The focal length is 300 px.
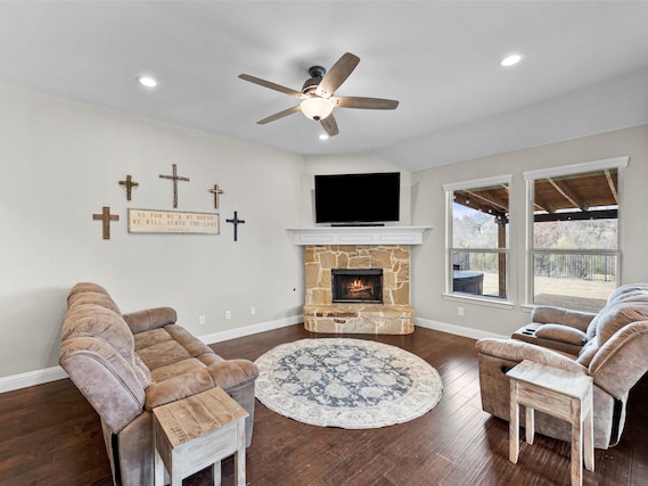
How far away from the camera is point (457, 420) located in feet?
7.99

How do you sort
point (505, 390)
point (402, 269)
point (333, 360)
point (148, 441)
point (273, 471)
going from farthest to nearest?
point (402, 269) > point (333, 360) > point (505, 390) > point (273, 471) > point (148, 441)

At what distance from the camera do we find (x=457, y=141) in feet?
13.9

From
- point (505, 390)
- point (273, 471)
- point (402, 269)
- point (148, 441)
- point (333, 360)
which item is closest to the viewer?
point (148, 441)

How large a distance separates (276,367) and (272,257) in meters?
1.94

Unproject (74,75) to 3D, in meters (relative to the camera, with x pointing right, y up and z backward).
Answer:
(-2.30, 1.54, -2.66)

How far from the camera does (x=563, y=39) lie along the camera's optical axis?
2.30 metres

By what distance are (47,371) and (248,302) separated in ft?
7.74

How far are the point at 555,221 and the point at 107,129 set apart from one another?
5520 mm

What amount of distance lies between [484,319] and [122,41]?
514 cm

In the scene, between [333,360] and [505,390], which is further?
[333,360]

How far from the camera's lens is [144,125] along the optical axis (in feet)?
11.8

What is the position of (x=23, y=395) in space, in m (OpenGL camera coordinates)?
(-2.86, -1.45, -2.72)

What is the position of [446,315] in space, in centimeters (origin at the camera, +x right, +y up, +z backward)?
(192, -115, -477)

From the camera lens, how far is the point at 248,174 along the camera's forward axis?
4568 millimetres

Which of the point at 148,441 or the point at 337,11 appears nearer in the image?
the point at 148,441

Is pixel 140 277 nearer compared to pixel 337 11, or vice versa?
pixel 337 11

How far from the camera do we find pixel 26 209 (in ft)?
9.46

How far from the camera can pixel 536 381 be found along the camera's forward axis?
1883mm

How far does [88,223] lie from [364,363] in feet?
11.4

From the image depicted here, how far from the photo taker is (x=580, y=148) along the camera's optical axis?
3601 millimetres

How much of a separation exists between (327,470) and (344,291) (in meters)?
3.40

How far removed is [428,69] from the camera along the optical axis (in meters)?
2.67
